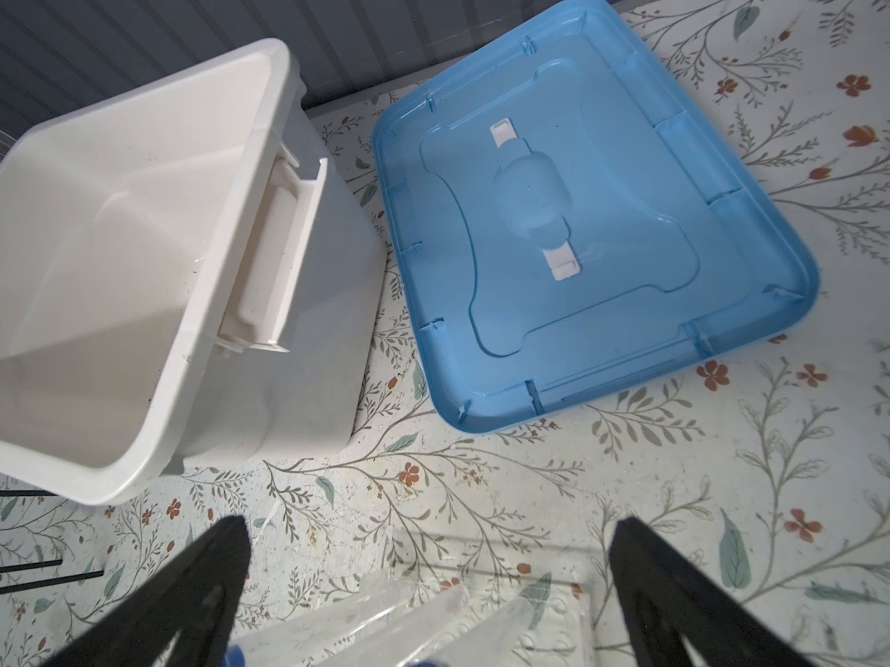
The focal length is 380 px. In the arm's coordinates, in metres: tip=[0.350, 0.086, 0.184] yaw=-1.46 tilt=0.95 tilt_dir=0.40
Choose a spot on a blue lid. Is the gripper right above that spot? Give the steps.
Blue lid: pixel (600, 251)
Going straight down, the gripper lands at: (522, 517)
Offset right in the picture ≈ 0.075 m
Offset up in the picture ≈ 0.165 m
Picture right, in the arm's axes = (cos(yaw), sin(yaw)) = (cos(-1.46), sin(-1.46)) = (0.111, -0.994)
Picture up, in the arm's axes = (-sin(yaw), cos(yaw)) = (0.994, 0.111)
Move = offset right × picture right + offset up × picture up = 0.075 × (0.111, -0.994) + 0.165 × (0.994, 0.111) = (0.172, -0.056) m
Target = tip + move = (0.350, 0.086) + (0.172, -0.056) = (0.522, 0.030) m
Length of the move = √(0.172² + (-0.056)²) = 0.181 m
Lined up (within 0.02 m)? 0.181 ≥ 0.02, so no
